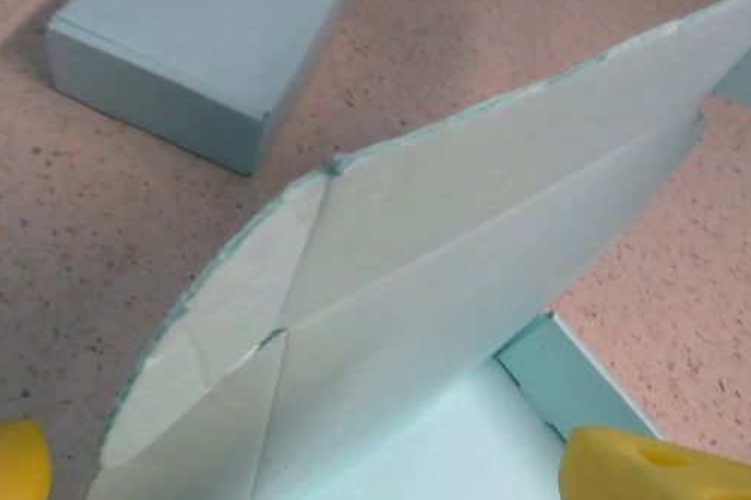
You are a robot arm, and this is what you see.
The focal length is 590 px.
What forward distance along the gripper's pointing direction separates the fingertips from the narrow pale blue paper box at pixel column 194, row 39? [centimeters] Still 20.7 centimeters.
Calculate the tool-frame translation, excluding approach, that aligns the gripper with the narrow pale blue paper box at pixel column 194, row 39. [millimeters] It's 51 millimeters to the left and 34 millimeters up.
